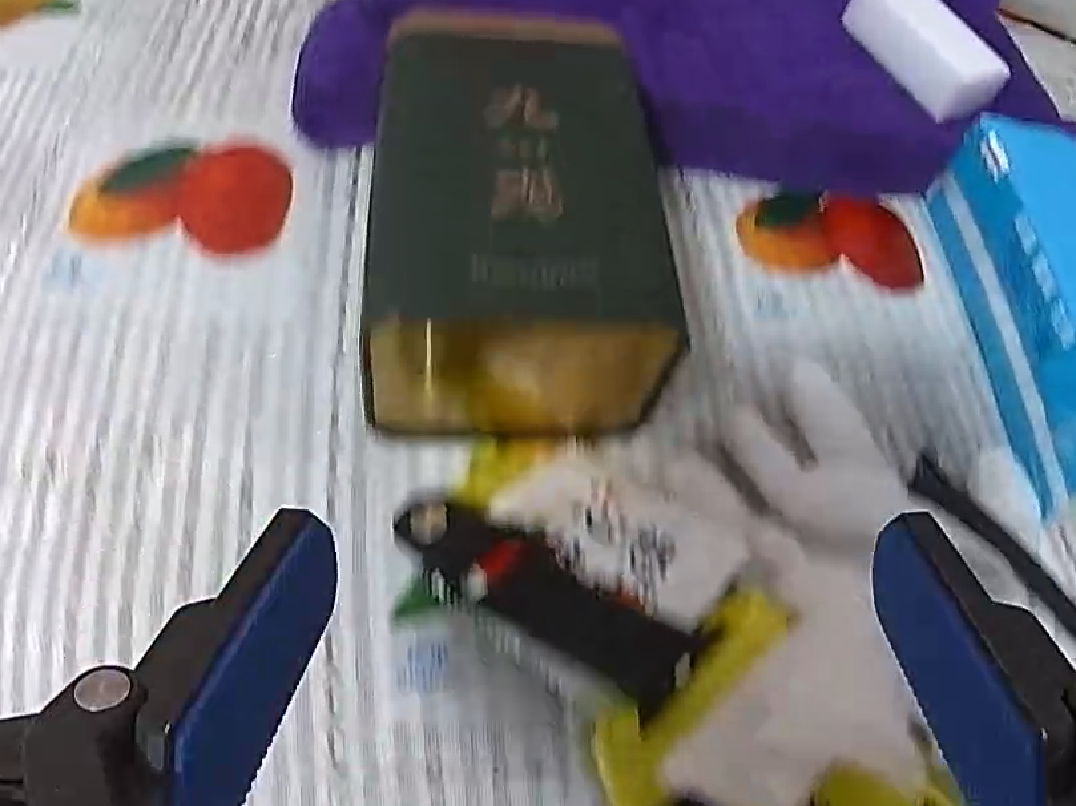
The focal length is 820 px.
> If this photo were flipped horizontally, which side would the white glove be on, right or left? Return JSON.
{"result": "left"}
> Switching sharp focus from the white glove to the white sponge block at (927, 39), should the focus distance move farther or nearer? Return JSON.
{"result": "farther"}
> To make the white glove as far from the camera as the white sponge block at (927, 39), which way would the white glove need to move, toward the camera or away from the camera? Return JSON.
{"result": "away from the camera"}
> Is it false that the purple cloth at (726, 35) sits right of the photo's centre? Return JSON.
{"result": "no"}
